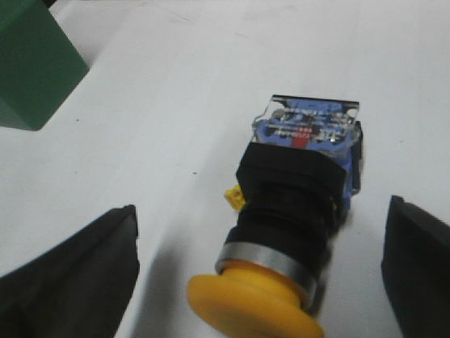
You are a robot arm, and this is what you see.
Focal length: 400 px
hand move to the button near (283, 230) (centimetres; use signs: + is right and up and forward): (0.7, 1.2, -0.6)
